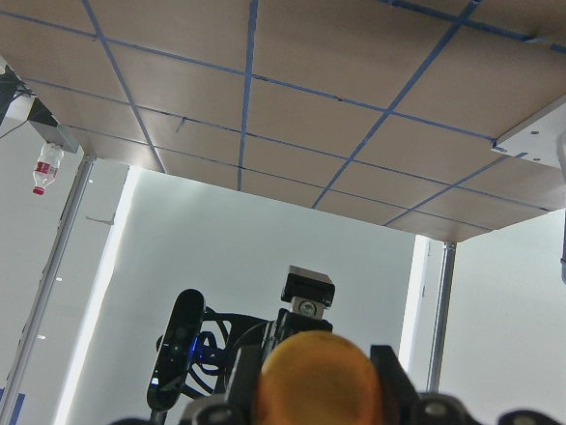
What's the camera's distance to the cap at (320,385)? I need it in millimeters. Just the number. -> 128
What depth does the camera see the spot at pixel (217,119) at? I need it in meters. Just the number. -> 0.927
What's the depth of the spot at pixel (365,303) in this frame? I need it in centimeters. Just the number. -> 226.6
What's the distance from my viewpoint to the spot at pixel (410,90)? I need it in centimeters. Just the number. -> 67.6
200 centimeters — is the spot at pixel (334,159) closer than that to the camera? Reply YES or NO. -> YES.
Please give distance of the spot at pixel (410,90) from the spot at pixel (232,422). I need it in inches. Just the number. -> 25.4
